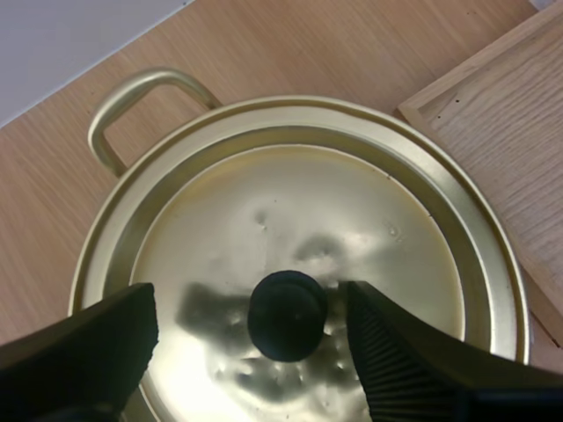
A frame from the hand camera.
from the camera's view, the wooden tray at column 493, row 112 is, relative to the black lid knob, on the right.
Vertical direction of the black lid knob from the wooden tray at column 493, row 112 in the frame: down
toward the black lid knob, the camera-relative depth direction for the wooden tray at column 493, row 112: closer
